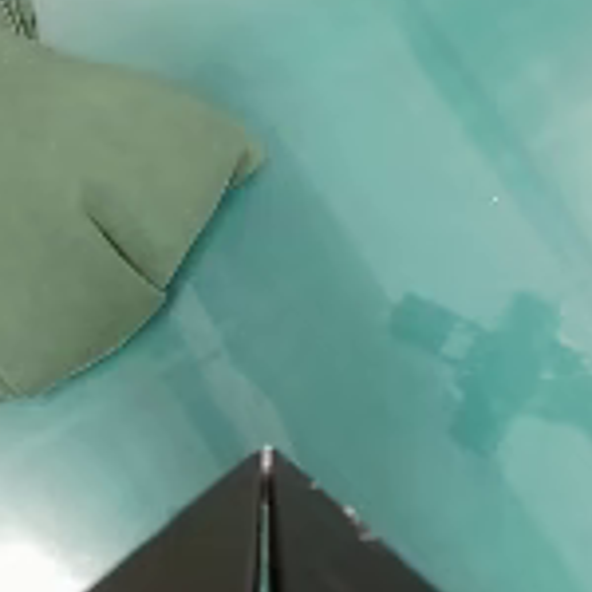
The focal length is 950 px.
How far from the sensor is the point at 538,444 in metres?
0.475

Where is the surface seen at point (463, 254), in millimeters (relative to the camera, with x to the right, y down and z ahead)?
(88, -22, 499)

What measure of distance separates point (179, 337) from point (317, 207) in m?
0.100

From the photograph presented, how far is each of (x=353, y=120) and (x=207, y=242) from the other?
10.5 cm

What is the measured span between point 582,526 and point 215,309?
21.1cm

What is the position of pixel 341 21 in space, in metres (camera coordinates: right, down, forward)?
(0.025, -0.151, 0.529)

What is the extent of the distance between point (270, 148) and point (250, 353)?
11.2 centimetres

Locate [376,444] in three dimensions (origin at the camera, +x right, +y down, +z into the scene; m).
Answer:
(0.040, 0.073, 0.467)

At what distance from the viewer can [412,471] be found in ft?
1.526

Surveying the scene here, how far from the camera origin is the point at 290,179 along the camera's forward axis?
50.2 centimetres

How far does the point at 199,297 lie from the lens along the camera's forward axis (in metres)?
0.479

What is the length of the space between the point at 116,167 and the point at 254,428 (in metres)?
0.143

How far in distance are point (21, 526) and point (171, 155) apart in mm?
193

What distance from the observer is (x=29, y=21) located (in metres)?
0.510

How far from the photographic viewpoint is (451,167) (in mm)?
513

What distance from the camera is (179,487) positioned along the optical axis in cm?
45.2

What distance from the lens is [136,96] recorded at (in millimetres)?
473

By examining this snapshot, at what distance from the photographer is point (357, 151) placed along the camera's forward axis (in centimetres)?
51.0
